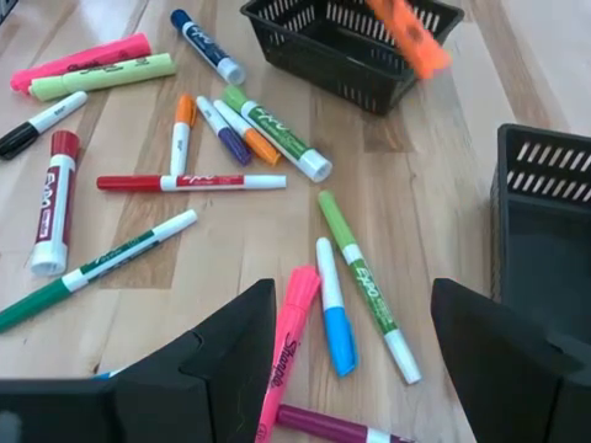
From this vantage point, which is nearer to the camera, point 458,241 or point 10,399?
point 10,399

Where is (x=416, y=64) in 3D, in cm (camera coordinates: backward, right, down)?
(-22.5, 7.0, -9.0)

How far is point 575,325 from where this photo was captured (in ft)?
0.756

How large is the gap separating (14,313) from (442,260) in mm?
265

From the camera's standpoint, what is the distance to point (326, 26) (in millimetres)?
415

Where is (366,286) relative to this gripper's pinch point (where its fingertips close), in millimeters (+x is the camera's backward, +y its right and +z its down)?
(-133, 27, 20)

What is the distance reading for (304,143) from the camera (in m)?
0.320

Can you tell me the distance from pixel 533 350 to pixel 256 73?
1.157 feet

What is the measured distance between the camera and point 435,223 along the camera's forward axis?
0.275 m

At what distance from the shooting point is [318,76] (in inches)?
13.57

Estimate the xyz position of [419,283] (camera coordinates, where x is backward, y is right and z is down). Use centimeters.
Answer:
(-25.0, 7.9, 4.0)

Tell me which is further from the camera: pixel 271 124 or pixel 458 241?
pixel 271 124

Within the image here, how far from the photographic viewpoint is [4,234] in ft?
0.927

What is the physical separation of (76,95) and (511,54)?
1.308 feet

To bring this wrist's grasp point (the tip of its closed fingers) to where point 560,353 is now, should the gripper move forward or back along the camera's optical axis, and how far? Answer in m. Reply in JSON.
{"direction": "back", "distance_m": 0.046}

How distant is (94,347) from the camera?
0.777ft

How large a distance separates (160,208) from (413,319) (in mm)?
188

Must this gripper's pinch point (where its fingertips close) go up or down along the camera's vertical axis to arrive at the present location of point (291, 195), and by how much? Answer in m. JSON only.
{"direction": "up", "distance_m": 0.039}

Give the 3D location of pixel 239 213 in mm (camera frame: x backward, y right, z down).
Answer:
(-285, -39, -6)

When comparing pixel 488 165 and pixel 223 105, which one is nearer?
pixel 488 165

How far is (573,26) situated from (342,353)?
1.381 ft

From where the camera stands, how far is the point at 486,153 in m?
0.308

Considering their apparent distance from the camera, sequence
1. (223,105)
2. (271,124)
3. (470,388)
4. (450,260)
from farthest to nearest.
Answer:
(223,105) → (271,124) → (450,260) → (470,388)

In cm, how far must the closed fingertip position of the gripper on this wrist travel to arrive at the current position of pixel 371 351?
13.5

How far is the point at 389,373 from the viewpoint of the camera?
0.222 meters

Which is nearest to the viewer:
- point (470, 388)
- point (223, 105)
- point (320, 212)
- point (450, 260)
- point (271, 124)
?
point (470, 388)

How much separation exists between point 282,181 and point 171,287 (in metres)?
0.105
